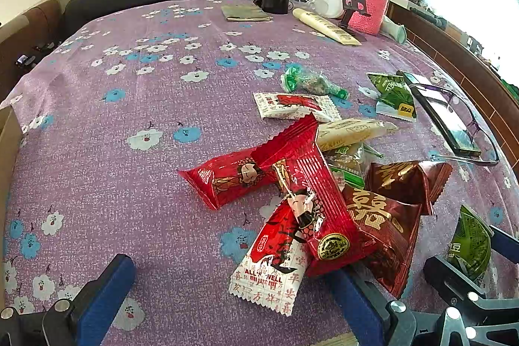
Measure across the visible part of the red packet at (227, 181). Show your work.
Physical size ≈ 2.6 cm
Edges: (215, 157), (236, 198)
Apparent size = √((236 − 215)² + (198 − 157)²) = 46 px
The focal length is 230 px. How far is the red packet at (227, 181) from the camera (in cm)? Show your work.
Depth = focal length × physical size / apparent size = 230 × 2.6 / 46 = 13.0 cm
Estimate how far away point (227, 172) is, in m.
0.123
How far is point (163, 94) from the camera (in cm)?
19.5
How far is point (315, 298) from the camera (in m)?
0.102
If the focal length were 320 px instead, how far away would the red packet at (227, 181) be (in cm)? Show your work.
Depth = focal length × physical size / apparent size = 320 × 2.6 / 46 = 18.1 cm
